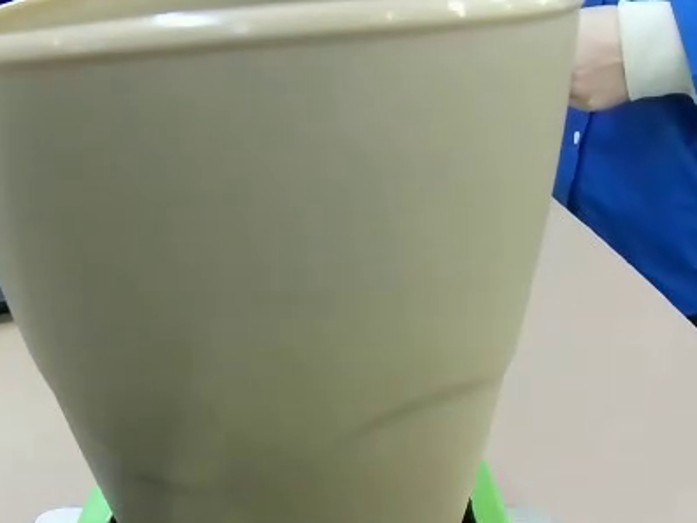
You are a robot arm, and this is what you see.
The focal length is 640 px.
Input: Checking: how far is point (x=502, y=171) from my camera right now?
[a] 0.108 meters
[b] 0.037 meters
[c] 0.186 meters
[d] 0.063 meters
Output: [d]
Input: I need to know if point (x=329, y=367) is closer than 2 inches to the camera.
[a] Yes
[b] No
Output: [b]
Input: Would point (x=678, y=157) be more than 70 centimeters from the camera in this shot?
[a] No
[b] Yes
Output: [a]
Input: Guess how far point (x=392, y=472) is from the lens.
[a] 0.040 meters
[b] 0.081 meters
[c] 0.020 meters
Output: [b]
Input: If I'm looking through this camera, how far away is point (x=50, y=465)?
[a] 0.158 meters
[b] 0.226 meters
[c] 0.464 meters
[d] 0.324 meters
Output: [b]
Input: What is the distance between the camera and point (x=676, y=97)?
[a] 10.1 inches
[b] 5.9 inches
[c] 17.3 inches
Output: [c]
